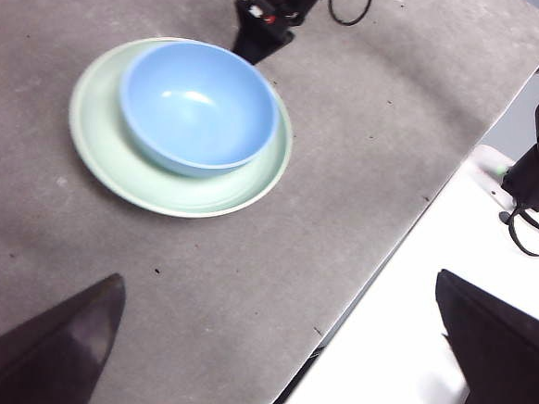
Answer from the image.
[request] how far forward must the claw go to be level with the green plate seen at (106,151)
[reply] around 11.1 inches
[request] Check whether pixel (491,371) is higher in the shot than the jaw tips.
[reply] no
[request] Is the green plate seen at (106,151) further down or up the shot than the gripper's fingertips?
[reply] up
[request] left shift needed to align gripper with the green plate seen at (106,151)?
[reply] yes
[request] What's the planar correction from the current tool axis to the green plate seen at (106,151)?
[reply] 6.6 inches to the left, 1.7 inches down
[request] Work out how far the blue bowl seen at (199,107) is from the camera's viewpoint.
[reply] around 18.3 inches
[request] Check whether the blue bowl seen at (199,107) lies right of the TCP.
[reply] no
